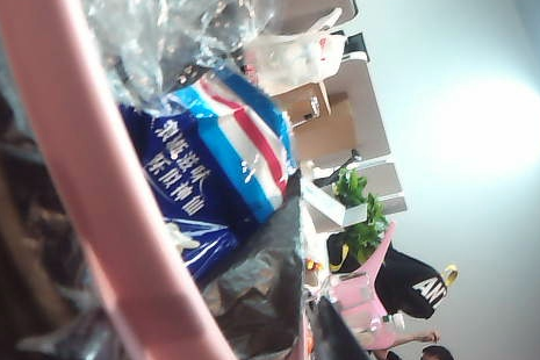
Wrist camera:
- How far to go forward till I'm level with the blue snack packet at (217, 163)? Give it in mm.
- 140 millimetres
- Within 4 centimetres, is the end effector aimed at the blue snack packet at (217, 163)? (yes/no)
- no
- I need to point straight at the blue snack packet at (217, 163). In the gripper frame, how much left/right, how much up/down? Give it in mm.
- left 15 millimetres; down 66 millimetres
